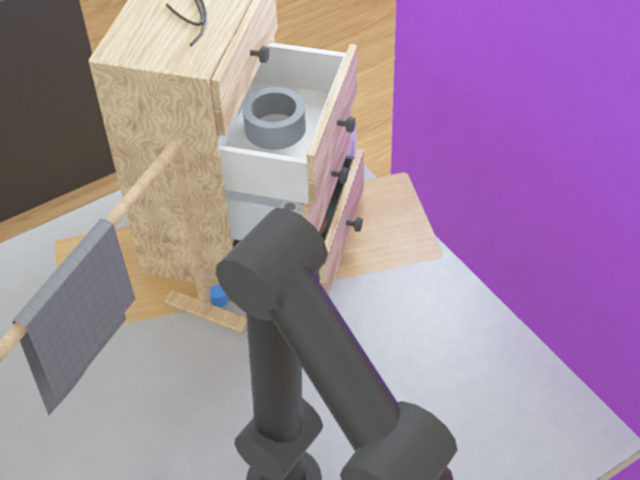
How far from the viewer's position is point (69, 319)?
1318mm

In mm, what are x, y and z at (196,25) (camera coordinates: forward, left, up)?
(1517, 186, 323)

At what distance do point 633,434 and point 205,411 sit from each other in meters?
0.675

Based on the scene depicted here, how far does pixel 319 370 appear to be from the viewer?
105.8 cm

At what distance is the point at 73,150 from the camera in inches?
117.55

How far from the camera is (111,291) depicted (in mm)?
1394

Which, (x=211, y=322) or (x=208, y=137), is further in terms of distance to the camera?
(x=211, y=322)

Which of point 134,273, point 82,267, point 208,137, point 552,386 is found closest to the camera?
point 82,267

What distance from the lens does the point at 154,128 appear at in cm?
153.5

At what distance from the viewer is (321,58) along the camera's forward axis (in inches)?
67.43

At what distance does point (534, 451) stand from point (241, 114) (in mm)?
736

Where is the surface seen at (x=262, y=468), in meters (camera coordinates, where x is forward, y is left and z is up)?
(1.397, 0.080, -0.317)

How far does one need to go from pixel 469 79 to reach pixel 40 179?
1.512 m

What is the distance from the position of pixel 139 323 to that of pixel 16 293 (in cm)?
24.0

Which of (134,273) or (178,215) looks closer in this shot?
(178,215)

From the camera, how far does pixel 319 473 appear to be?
59.17 inches

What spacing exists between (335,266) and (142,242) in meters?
0.339

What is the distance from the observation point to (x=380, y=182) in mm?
1959

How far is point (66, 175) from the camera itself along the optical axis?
3.031 m

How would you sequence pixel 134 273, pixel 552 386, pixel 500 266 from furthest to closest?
1. pixel 500 266
2. pixel 134 273
3. pixel 552 386

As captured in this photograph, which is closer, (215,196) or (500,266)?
(215,196)

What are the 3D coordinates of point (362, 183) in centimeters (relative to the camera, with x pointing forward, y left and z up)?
(190.7, -8.0, 10.7)

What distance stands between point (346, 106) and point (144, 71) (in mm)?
379
